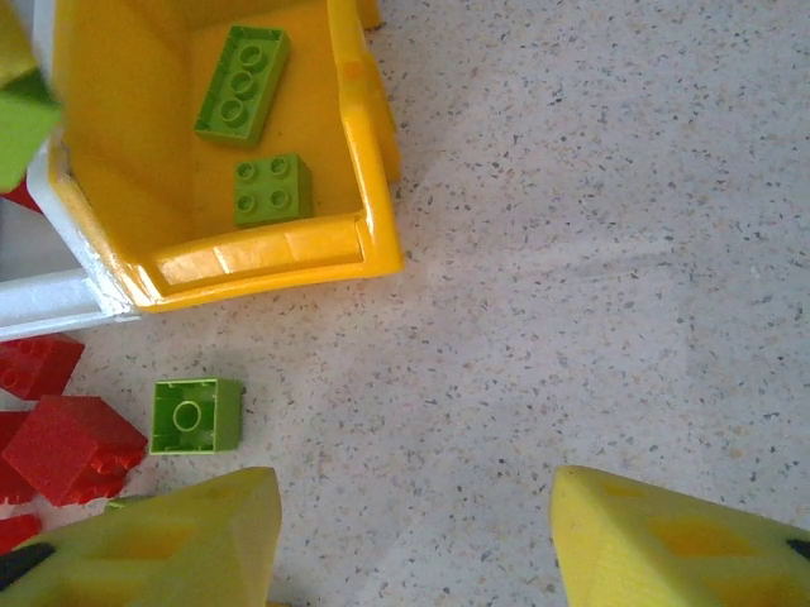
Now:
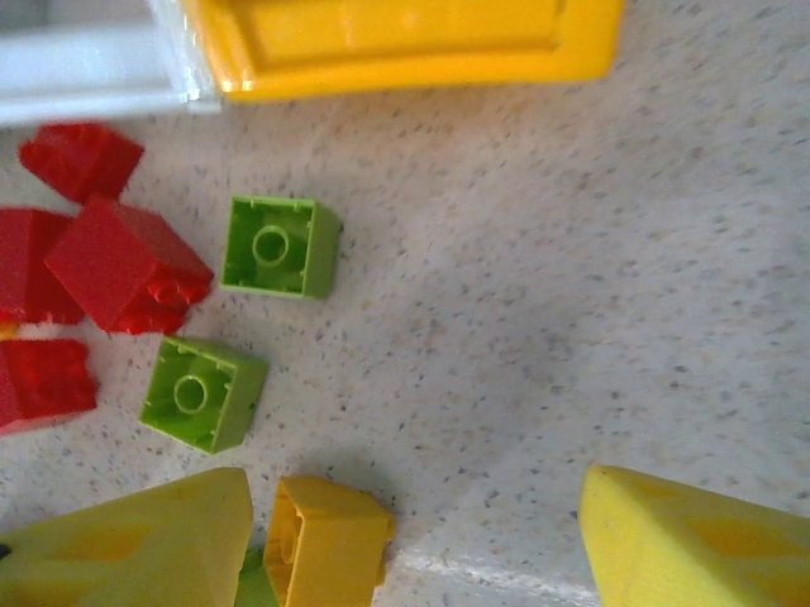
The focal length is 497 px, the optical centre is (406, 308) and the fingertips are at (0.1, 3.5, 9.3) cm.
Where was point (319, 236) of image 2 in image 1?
[222, 403]
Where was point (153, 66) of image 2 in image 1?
[86, 297]
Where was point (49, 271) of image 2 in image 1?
[6, 461]
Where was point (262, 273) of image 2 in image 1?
[183, 437]
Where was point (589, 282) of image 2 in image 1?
[427, 406]
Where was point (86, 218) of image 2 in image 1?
[37, 415]
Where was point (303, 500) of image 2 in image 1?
out of view
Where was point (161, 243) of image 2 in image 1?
[100, 423]
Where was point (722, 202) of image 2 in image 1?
[506, 336]
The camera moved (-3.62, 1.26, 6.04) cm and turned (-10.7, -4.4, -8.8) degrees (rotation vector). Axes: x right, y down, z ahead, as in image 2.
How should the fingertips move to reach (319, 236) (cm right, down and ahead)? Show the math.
Match in image 1: (222, 403)
Lens distortion: small
Without the rotation = (222, 403) rotated by (10.7, 4.4, 8.8) degrees = (261, 283)
Shift in x = 261 - 319 = -58 px
Pixels from centre = 261 - 406 = -145 px
Depth = (focal length * move right - pixels from centre * move ahead) / shift = (497 * (-3.62) - (-145) * 6.04) / (-58) = (-1799.14 - (-875.8)) / (-58) = -923.34 / (-58) = 15.9 cm
Right of the camera = (x - centre x) * depth / focal length = (319 - 406) * 15.9 / 497 = -2.8 cm
Down from the camera = (y - centre y) * depth / focal length = (236 - 308) * 15.9 / 497 = -2.3 cm
From the fingertips = (right, down, depth) - fingertips = (-2.8, -2.3, 15.9) - (0.1, 3.5, 9.3) = (-2.9, -5.8, 6.6) cm
If I closed now, would that point be between the fingertips? no
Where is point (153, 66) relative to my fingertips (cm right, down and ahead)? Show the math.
Match in image 1: (86, 297)
Lens distortion: small
Without the rotation = (86, 297) rotated by (10.7, 4.4, 8.8) degrees = (141, 160)
Shift in y = 160 - 66 = 94 px
Pixels from centre = 160 - 308 = -148 px
Depth = (focal length * move down - pixels from centre * move ahead) / shift = (497 * 1.26 - (-148) * 6.04) / 94 = (626.22 - (-893.92)) / 94 = 1520.14 / 94 = 16.2 cm
Right of the camera ~ -8.4 cm
Down from the camera ~ -8.0 cm
From the fingertips = (right, down, depth) - fingertips = (-8.4, -8.0, 16.2) - (0.1, 3.5, 9.3) = (-8.5, -11.5, 6.9) cm
If I closed now, would that point be between the fingertips? no
